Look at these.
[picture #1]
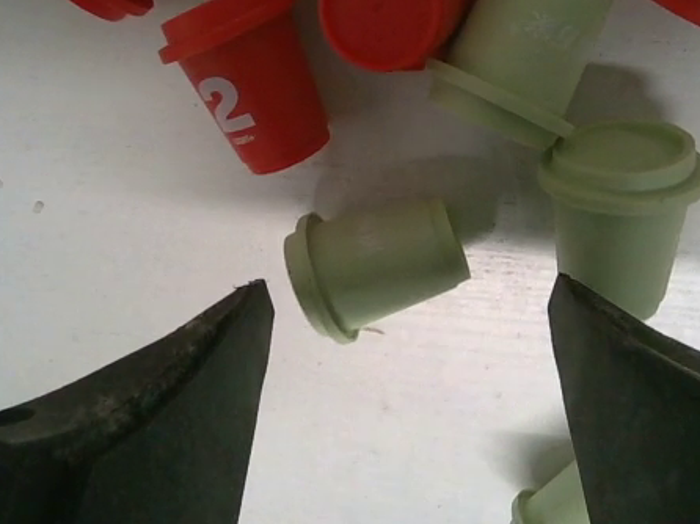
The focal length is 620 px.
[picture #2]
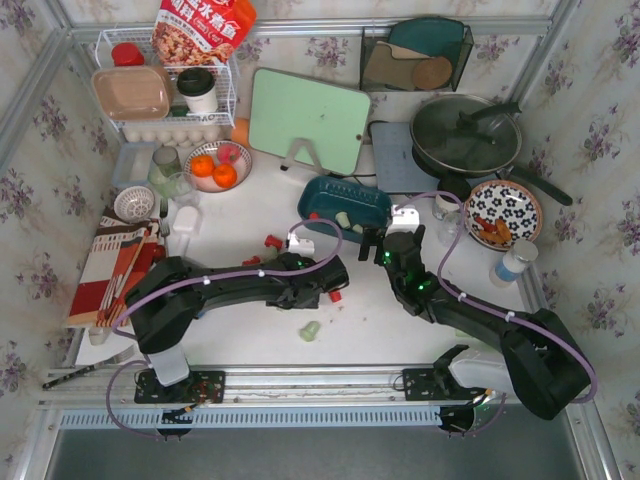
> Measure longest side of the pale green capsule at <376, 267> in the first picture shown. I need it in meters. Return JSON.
{"result_m": 0.042}
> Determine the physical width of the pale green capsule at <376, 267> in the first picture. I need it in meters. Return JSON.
{"result_m": 0.027}
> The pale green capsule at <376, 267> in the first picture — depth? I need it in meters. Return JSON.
{"result_m": 0.155}
